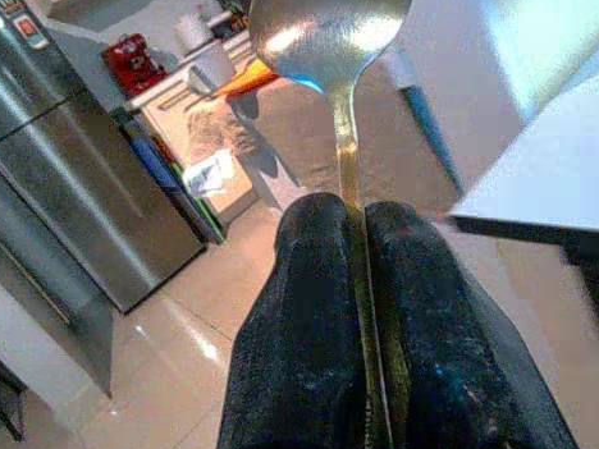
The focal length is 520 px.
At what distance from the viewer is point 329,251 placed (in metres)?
0.075

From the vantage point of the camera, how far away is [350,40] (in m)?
0.118

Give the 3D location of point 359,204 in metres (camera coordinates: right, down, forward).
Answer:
(0.012, -0.004, 0.103)

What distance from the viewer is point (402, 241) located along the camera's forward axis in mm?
78

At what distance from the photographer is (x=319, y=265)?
72mm

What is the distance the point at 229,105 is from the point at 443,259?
813 mm

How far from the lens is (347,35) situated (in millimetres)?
118

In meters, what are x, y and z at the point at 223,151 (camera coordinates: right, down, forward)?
(-0.146, -0.141, 0.996)

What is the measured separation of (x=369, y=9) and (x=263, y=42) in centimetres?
2.7

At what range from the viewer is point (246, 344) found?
67mm

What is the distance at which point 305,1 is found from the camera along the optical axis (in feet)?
0.395

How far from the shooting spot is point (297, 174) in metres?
0.855

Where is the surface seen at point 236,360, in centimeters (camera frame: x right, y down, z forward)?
(-0.8, 1.7, 6.7)

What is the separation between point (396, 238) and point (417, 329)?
2.0 centimetres

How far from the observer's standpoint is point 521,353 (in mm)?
62

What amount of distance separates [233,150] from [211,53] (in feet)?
0.589
